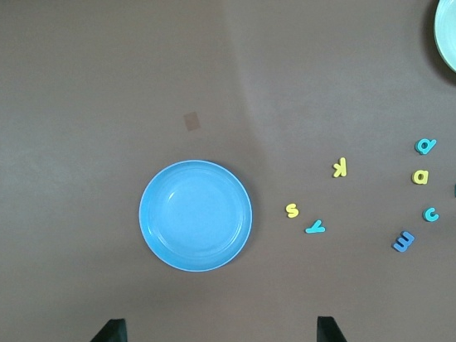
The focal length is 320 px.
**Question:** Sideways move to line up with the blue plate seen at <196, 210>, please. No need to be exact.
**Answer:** The horizontal offset in the image from the tool tip to the blue plate seen at <196, 210> is 76 mm left.

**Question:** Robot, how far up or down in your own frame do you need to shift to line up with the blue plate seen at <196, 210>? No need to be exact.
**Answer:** In the gripper frame, the vertical correction needed to align with the blue plate seen at <196, 210> is 11 mm up.

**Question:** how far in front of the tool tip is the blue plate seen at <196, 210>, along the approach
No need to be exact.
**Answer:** Along the gripper's pointing direction, the blue plate seen at <196, 210> lies ahead of the fingertips by 418 mm.

